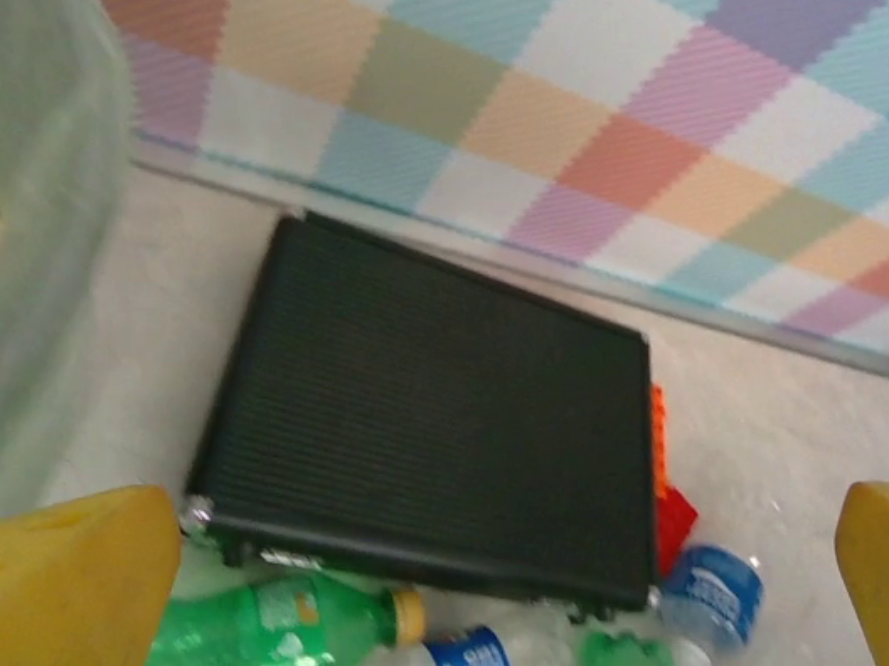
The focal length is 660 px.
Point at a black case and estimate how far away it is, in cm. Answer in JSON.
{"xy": [426, 404], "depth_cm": 41.0}
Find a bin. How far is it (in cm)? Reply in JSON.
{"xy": [31, 202], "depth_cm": 14.9}
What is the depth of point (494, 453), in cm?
41.6
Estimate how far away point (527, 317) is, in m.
0.478
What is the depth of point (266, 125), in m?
0.483
